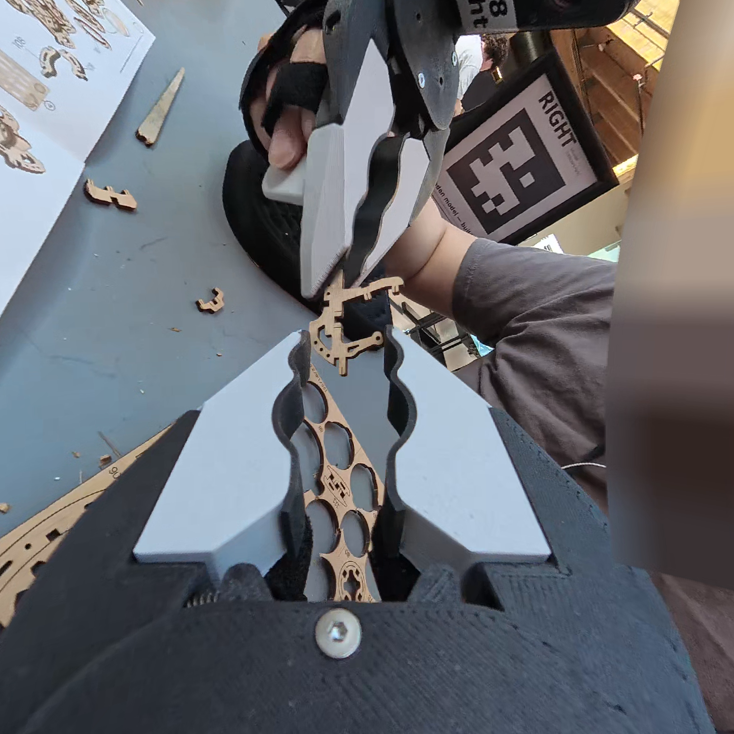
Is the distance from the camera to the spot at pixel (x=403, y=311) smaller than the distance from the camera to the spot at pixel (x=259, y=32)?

Nope.

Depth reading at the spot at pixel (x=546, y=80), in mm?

Approximately 619 millimetres.

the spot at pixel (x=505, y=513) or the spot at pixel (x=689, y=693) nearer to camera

The spot at pixel (x=689, y=693).

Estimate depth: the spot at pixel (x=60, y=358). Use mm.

Approximately 125 millimetres.

